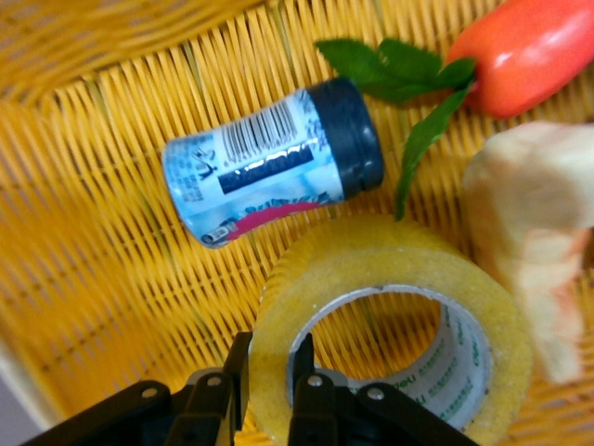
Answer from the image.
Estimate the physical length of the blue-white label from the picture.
2.3 inches.
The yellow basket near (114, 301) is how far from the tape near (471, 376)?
6.7 inches.
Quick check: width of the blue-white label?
1.6 inches.
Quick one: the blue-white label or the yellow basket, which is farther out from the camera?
The yellow basket.
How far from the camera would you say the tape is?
5.4 inches.
